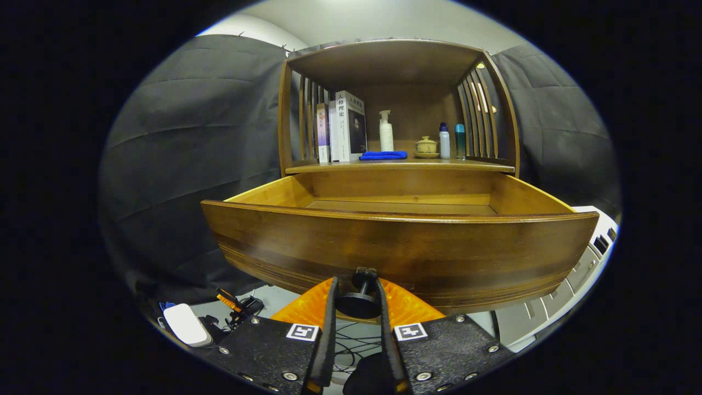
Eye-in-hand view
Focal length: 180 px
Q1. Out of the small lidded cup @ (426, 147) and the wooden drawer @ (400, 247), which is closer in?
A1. The wooden drawer

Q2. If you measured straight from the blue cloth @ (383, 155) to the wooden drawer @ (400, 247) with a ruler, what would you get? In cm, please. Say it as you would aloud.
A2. Forty-five centimetres

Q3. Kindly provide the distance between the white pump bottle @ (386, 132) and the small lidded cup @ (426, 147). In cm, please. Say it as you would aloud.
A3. Fourteen centimetres

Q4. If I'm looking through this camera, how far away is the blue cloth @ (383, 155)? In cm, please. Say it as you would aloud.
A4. Fifty-two centimetres

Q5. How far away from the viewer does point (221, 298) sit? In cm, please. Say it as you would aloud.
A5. Fifty-seven centimetres

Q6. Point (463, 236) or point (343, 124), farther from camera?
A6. Point (343, 124)

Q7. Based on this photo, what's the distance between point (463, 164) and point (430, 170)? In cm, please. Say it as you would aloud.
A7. Ten centimetres

